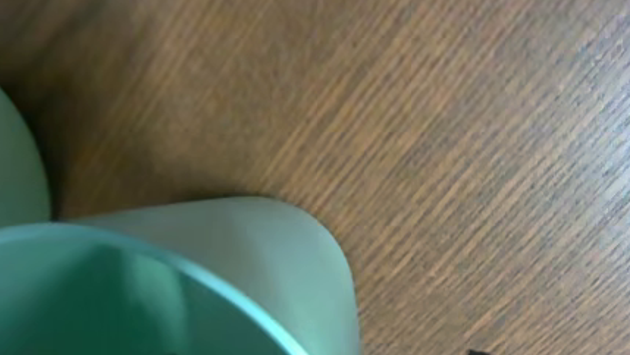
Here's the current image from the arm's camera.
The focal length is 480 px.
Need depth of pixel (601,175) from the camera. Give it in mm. 126 mm
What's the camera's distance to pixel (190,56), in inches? 5.6 in
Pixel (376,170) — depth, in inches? 5.3 in
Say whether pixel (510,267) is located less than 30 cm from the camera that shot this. Yes
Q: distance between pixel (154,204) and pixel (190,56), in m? 0.047 m
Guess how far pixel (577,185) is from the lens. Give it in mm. 127 mm
